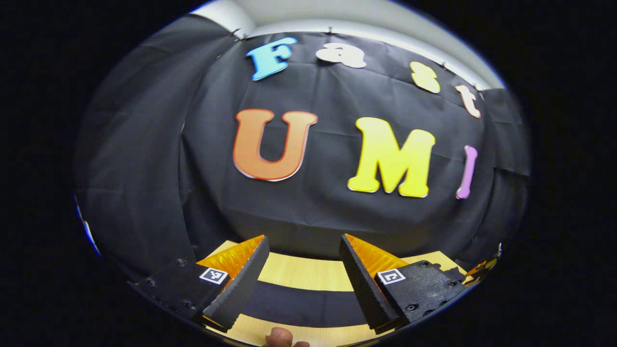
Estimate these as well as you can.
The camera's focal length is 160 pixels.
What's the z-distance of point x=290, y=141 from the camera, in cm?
Around 52.1 centimeters
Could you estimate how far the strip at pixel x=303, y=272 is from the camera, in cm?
Around 45.2 centimeters
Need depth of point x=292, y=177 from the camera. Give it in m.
Around 0.525 meters
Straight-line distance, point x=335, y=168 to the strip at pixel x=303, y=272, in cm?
Around 43.6 centimeters
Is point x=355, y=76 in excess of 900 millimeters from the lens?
No
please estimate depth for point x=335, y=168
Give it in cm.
Around 51.1 centimeters
